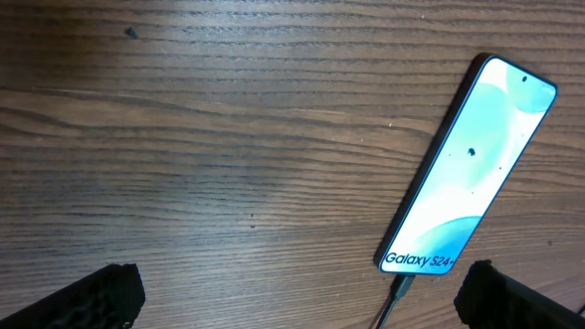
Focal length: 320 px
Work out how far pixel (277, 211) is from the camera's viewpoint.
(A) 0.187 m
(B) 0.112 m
A
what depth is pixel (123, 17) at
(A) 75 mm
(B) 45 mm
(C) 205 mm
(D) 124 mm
D
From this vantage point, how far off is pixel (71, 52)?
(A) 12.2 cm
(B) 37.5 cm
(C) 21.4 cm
A
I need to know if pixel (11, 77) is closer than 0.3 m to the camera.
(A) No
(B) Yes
B
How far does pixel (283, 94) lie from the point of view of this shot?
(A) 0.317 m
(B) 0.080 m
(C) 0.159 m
C
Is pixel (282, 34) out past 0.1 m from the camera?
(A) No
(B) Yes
B
